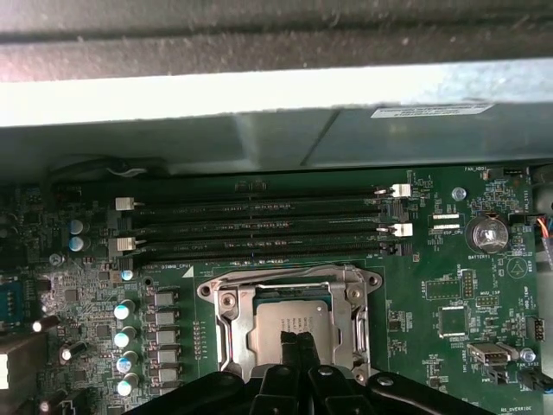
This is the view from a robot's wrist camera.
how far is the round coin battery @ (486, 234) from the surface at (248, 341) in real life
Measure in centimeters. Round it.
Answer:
14
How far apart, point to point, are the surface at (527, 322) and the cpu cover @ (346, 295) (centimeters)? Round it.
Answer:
11
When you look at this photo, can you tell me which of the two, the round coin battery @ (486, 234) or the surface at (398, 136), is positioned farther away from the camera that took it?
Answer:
round coin battery @ (486, 234)
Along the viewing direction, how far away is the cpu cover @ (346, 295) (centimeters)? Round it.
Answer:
19
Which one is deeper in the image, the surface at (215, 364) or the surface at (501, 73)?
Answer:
surface at (215, 364)
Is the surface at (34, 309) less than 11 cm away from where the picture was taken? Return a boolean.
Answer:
false
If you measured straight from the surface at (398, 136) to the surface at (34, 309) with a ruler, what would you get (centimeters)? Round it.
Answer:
21
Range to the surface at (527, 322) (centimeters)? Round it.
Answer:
19
